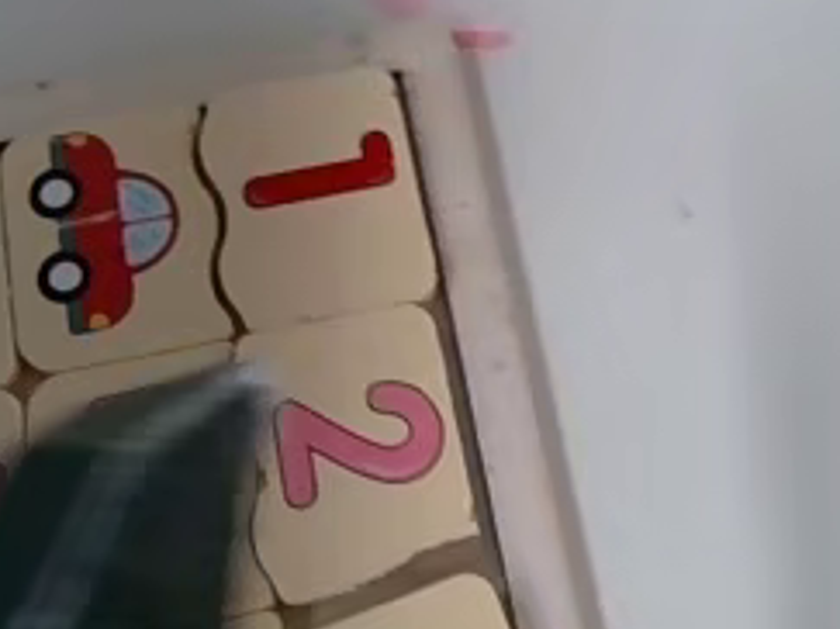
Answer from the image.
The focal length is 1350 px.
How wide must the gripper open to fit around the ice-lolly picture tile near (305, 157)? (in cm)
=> 2.6 cm.
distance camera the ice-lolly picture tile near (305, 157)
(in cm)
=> 18.3 cm.
